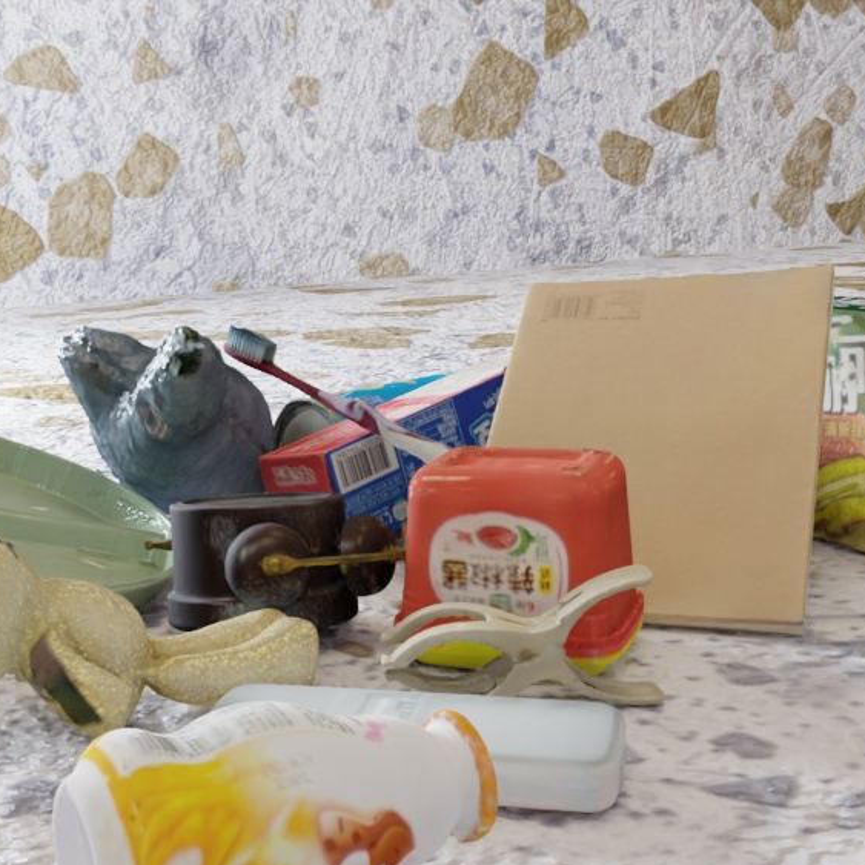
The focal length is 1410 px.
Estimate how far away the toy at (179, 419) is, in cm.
79.8
